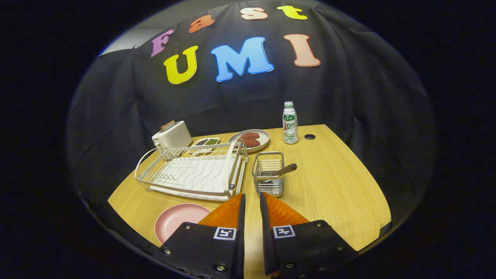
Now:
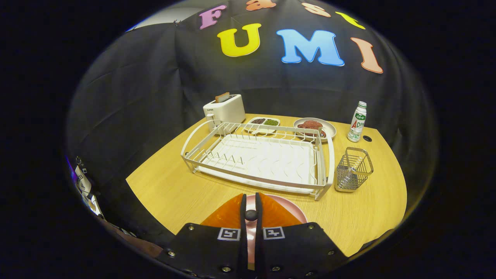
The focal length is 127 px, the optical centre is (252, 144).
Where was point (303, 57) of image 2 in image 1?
[234, 72]
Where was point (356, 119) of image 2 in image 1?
[285, 121]
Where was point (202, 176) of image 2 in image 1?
[154, 193]
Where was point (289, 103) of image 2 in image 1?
[229, 120]
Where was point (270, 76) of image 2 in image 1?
[208, 98]
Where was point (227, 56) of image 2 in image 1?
[172, 84]
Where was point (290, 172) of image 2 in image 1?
[215, 183]
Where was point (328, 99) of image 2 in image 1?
[264, 108]
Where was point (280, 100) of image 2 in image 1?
[220, 118]
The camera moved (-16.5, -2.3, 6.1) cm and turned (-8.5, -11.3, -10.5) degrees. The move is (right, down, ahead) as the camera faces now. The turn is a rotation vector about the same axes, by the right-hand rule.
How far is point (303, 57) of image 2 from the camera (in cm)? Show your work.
Same point in image 1: (234, 72)
Lens distortion: too large to triangulate
Depth by eye ≈ 47.7 cm
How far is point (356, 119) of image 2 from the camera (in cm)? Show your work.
Same point in image 1: (285, 121)
Lens distortion: too large to triangulate
Depth by eye ≈ 36.8 cm
